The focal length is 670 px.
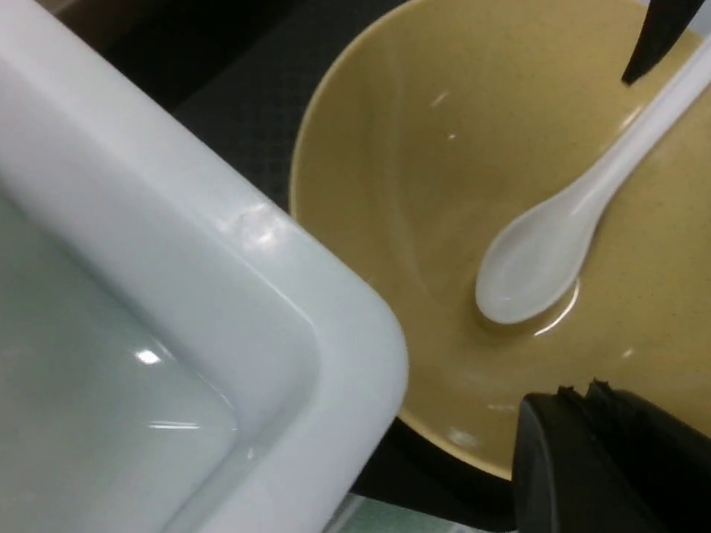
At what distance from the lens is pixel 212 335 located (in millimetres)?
248

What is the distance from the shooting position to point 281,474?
0.535ft

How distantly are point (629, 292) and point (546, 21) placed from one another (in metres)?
0.130

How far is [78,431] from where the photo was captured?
0.957ft

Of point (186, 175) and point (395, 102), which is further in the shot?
point (395, 102)

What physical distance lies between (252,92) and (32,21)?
17.4 centimetres

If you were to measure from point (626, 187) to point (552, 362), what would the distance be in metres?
0.091

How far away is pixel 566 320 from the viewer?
0.321m

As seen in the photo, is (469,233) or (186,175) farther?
(469,233)

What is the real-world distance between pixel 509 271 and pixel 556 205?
38mm

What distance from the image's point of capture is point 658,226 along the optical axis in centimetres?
31.7

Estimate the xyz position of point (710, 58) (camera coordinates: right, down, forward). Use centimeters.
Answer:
(15.1, -8.9, 29.5)

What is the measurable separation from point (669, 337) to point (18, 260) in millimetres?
299

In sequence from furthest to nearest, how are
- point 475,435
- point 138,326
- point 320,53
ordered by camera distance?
1. point 320,53
2. point 138,326
3. point 475,435

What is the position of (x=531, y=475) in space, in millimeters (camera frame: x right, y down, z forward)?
(28, 33, 108)

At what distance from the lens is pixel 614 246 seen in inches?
12.81

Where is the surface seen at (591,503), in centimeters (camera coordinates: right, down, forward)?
(2.9, 2.9, 8.3)

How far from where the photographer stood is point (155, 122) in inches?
7.59

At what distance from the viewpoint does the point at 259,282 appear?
183mm

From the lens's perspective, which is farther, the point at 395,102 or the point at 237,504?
the point at 395,102

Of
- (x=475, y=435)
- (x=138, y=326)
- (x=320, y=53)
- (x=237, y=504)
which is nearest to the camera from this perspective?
(x=237, y=504)

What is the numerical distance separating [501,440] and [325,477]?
106 mm

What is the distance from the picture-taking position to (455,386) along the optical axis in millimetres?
291
